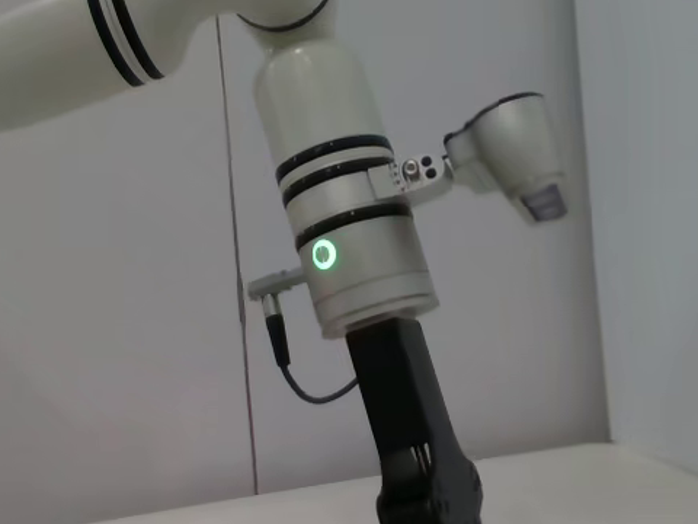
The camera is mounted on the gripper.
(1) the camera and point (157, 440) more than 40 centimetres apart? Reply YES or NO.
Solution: YES
